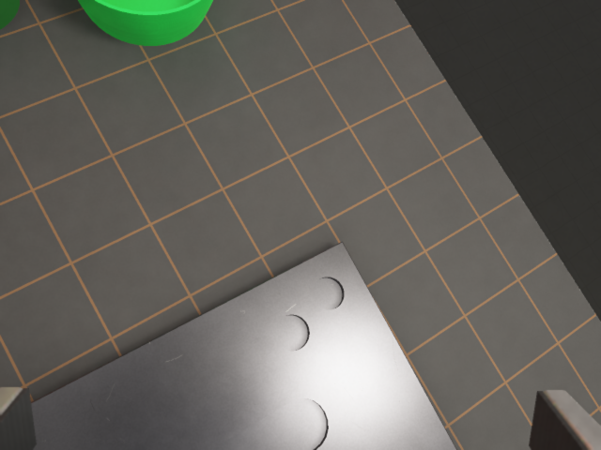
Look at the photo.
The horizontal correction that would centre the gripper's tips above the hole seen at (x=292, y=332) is 4 centimeters.
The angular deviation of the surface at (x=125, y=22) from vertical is 8°.
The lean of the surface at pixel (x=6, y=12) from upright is 0°.
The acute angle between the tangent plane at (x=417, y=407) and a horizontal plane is 0°.
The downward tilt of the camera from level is 71°.
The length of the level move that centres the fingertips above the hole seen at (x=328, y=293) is 6 centimeters.
